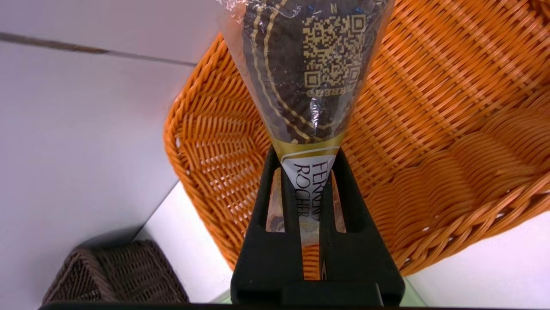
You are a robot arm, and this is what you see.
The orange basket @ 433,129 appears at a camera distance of 0.203 m.
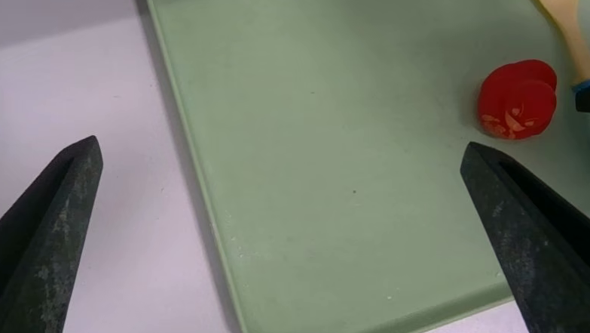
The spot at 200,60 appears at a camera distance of 0.288 m.
